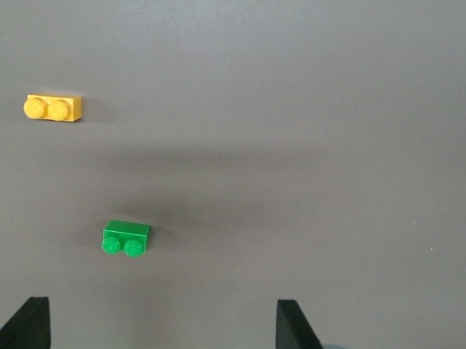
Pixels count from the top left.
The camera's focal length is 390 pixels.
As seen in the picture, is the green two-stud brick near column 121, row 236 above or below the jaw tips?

In the picture, the green two-stud brick near column 121, row 236 is above the jaw tips.

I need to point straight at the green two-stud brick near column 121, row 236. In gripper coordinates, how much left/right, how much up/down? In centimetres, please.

In the tool frame, pointing the fingers straight at the green two-stud brick near column 121, row 236 calls for a shift of 8.7 centimetres left and 7.6 centimetres down.

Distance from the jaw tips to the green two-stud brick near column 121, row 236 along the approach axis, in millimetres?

Moving straight along its axis, the tool tip reaches the level of the green two-stud brick near column 121, row 236 after 374 millimetres.

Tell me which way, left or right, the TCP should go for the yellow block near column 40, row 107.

To bring the tool in line with the yellow block near column 40, row 107, nudge it left.

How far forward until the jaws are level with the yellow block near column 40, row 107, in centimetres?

The remaining forward travel before the fingers are even with the yellow block near column 40, row 107 is 34.4 centimetres.

